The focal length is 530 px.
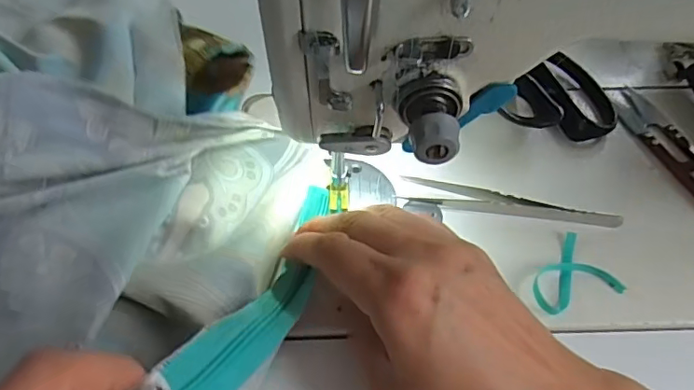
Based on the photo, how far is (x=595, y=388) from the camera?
0.204m

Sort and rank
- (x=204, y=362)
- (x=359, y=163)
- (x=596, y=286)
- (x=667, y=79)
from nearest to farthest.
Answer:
(x=204, y=362) < (x=596, y=286) < (x=359, y=163) < (x=667, y=79)

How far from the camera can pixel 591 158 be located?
1.121ft

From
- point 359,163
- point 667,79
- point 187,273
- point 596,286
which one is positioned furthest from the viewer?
point 667,79

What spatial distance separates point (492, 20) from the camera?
0.174m

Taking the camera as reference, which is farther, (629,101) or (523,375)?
(629,101)

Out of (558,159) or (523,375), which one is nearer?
(523,375)

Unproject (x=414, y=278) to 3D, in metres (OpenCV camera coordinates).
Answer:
(0.026, 0.032, 0.202)

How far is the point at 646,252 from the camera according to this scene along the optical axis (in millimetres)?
300

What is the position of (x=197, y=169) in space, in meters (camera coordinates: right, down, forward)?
(-0.086, -0.015, 0.303)

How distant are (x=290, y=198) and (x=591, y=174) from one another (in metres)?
0.190

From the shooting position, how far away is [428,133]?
7.13 inches

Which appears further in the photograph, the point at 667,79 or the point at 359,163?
the point at 667,79

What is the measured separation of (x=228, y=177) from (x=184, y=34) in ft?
0.349

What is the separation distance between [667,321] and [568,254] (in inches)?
2.28

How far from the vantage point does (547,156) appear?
342 millimetres

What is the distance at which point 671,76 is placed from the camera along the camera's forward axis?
0.386 metres

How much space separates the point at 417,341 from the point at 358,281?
3.3 centimetres

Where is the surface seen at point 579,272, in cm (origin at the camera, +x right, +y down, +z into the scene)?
(12.8, 4.3, 29.0)

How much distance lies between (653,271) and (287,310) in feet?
0.669

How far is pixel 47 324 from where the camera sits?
9.36 inches

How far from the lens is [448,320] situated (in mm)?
201

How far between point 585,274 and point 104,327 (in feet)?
0.807
